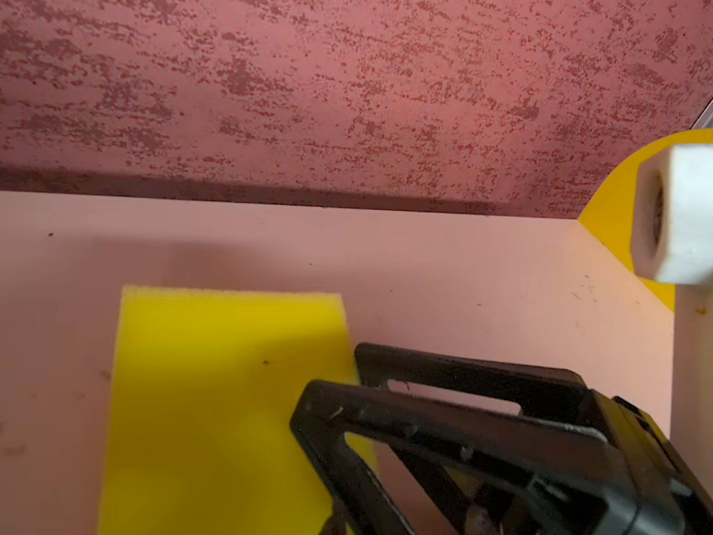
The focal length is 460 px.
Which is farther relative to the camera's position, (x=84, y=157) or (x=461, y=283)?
(x=84, y=157)

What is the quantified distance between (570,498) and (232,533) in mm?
90

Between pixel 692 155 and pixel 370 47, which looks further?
pixel 370 47

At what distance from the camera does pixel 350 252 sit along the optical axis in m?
0.271

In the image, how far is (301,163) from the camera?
399 millimetres

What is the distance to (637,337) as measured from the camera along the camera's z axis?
31.3 centimetres

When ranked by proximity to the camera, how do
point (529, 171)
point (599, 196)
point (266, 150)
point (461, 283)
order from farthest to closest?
point (529, 171) → point (599, 196) → point (266, 150) → point (461, 283)

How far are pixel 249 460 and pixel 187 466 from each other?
0.017 metres

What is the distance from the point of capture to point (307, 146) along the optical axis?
1.276 feet

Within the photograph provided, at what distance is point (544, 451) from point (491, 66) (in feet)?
1.241

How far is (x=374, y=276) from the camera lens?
263 millimetres

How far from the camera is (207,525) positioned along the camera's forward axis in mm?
132

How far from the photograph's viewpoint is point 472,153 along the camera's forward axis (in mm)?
467

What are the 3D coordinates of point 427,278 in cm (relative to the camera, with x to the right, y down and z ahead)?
(4.4, 0.7, 27.9)

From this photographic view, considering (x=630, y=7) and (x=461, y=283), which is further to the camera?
(x=630, y=7)

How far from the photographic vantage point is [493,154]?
1.575 ft

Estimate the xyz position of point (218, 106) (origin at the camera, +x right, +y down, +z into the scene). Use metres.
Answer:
(-0.095, -0.106, 0.343)

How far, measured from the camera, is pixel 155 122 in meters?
0.335

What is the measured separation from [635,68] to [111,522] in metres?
0.582

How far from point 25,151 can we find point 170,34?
116 millimetres

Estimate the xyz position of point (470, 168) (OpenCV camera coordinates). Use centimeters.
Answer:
(12.3, -9.7, 48.1)

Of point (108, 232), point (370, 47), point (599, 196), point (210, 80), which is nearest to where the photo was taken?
point (108, 232)

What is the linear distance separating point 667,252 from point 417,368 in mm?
83
